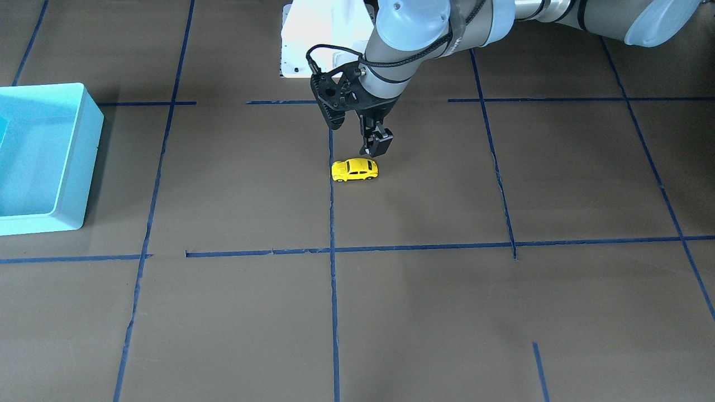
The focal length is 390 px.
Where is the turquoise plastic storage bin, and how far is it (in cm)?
(50, 134), 91.8 cm
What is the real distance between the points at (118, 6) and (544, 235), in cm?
129.3
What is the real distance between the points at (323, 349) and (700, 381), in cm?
73.8
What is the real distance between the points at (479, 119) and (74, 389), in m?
1.047
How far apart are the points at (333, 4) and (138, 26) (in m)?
0.579
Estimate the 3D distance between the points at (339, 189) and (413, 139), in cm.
23.1
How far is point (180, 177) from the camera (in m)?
0.887
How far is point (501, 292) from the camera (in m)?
0.814
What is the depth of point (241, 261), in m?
0.816
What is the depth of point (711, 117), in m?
1.031
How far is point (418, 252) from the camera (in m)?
0.842
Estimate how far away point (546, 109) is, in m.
1.016
